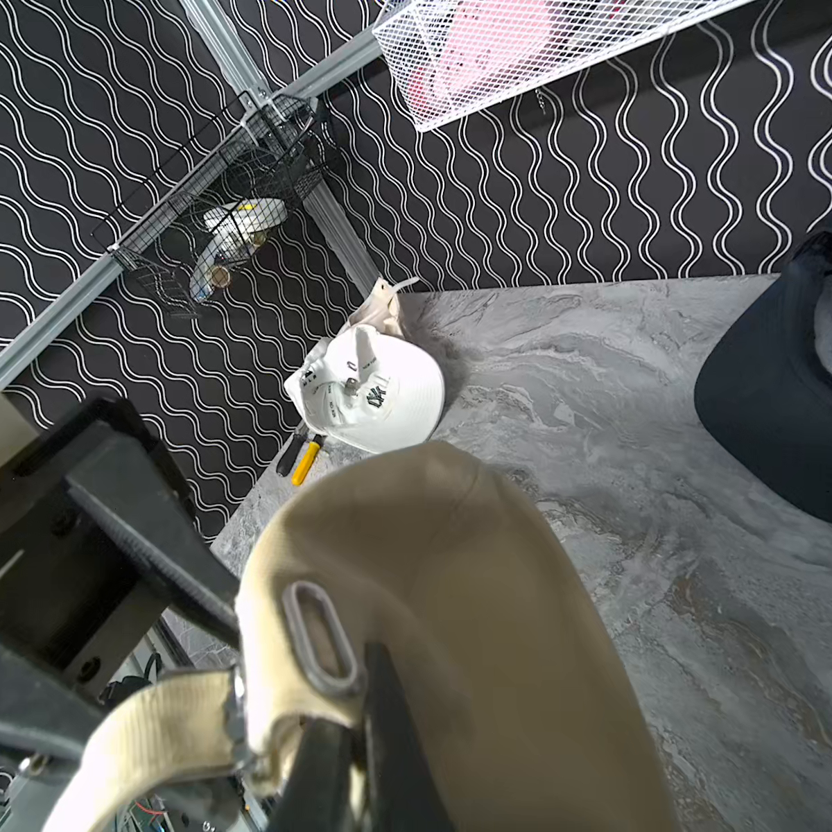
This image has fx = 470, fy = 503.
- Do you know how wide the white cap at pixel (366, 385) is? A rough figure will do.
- approximately 24 centimeters
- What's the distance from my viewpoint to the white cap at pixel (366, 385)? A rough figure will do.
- approximately 76 centimeters
